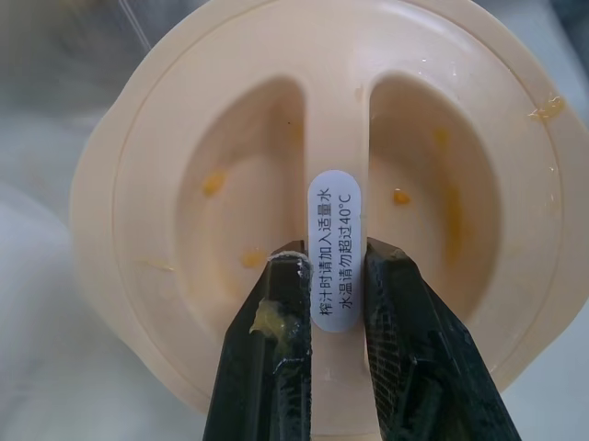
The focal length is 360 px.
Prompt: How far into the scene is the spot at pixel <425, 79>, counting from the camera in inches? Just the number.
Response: 3.8

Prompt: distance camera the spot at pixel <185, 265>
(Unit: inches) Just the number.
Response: 4.3

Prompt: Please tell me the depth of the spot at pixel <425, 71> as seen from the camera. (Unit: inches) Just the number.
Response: 3.8

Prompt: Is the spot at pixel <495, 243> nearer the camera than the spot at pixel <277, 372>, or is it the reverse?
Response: spot at pixel <277, 372>

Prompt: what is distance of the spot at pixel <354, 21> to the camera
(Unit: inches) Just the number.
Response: 3.8

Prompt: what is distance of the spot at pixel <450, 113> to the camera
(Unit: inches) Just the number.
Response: 3.9

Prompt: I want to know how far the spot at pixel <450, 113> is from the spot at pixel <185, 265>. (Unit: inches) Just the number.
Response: 3.5

